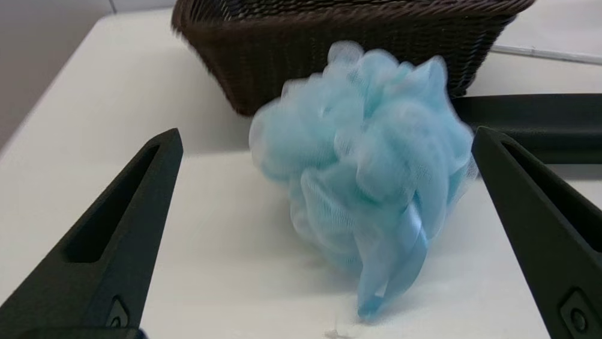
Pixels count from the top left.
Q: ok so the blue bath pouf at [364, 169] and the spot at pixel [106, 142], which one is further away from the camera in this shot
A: the spot at pixel [106, 142]
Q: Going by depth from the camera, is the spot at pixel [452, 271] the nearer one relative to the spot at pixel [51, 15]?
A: yep
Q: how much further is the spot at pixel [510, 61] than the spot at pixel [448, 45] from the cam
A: approx. 10.3 cm
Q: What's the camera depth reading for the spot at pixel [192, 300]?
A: approx. 26.0 cm
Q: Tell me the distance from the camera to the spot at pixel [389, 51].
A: approx. 31.5 cm
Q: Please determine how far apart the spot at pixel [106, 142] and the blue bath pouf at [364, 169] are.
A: approx. 28.4 cm
